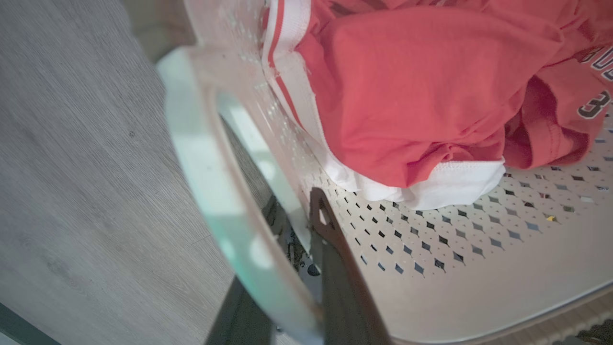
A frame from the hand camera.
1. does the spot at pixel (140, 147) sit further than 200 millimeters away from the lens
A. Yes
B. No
A
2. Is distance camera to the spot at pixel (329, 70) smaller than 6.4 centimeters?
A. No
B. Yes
A
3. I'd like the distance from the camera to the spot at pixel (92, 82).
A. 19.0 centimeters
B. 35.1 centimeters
B
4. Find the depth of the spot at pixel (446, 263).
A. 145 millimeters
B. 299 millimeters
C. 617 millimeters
A
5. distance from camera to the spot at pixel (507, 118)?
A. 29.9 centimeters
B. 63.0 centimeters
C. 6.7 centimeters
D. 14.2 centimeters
D
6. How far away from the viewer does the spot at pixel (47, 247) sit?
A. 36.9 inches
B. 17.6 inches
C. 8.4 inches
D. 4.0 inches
B
